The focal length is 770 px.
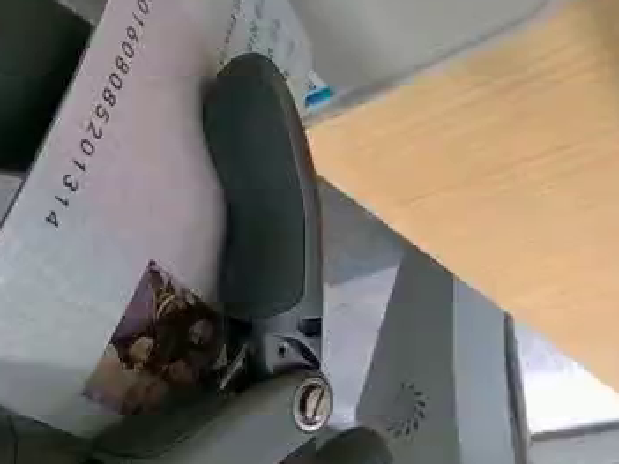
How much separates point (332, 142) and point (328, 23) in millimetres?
82

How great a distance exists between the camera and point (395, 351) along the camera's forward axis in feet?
4.303

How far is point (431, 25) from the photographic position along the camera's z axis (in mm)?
148

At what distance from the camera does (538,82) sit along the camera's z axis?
20.6cm

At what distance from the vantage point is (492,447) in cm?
127.2

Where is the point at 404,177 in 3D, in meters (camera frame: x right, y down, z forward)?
(0.030, -0.017, 0.244)

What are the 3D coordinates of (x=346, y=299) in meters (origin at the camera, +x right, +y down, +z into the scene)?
(0.097, 0.185, 2.104)

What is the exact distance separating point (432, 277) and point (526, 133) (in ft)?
3.653

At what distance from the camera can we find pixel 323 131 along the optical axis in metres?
0.223

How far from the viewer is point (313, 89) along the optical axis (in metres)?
0.164

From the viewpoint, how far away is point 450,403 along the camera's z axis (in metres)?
1.213

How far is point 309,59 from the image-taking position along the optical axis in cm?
15.3

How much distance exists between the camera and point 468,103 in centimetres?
21.2

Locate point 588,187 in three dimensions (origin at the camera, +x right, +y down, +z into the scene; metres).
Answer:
(0.088, -0.014, 0.250)
